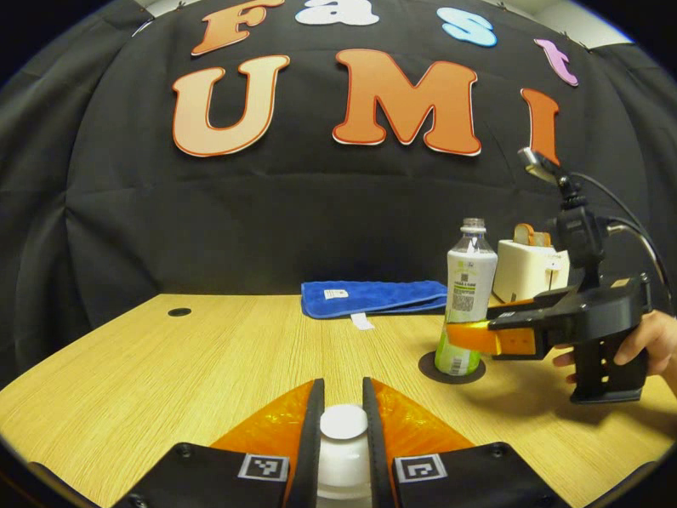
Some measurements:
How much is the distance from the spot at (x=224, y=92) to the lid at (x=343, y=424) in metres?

about 0.746 m

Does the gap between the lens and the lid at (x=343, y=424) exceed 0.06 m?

yes

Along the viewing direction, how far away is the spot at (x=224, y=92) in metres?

about 0.521 m

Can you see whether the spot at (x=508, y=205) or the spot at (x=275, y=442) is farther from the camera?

the spot at (x=508, y=205)

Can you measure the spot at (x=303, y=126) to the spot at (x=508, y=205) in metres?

about 0.528 m

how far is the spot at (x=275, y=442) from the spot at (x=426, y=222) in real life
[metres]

about 0.608 m

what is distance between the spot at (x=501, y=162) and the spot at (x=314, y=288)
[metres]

about 0.574 m

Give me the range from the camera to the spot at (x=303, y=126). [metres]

about 0.563 m

